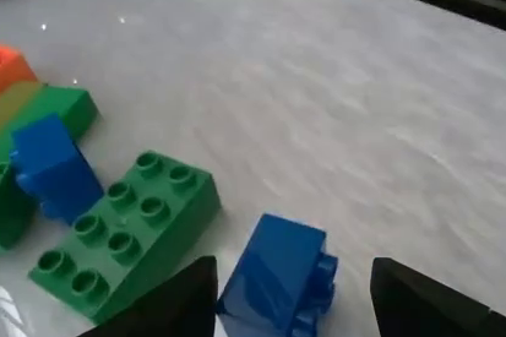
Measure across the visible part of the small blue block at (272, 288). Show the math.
Physical size ~ 3.1 cm
Edges: (230, 274), (328, 308)
Size in pixels = sqrt((328 - 230)**2 + (308 - 274)**2) = 104 px
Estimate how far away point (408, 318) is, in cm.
8.3
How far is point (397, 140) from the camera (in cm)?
17.1
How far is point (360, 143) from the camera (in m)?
0.173
